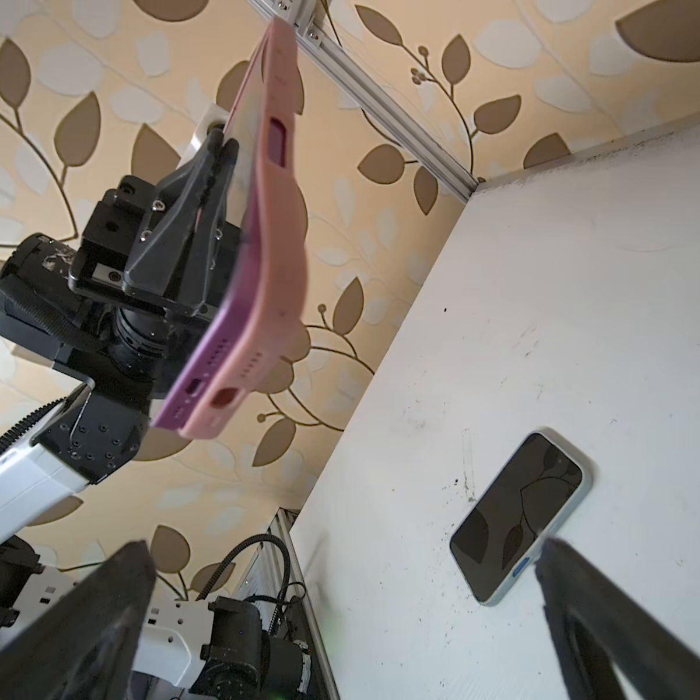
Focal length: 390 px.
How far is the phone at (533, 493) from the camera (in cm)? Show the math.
True span ≈ 15.2 cm
Edge pixels: (467, 582), (570, 445)
Span in pixels = √((570 − 467)² + (582 − 445)²) = 171 px
Distance = focal length × true span ÷ span in pixels = 390 × 15.2 ÷ 171 = 34.7 cm
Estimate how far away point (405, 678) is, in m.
0.388
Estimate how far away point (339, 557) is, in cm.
56.1
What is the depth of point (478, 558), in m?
0.371
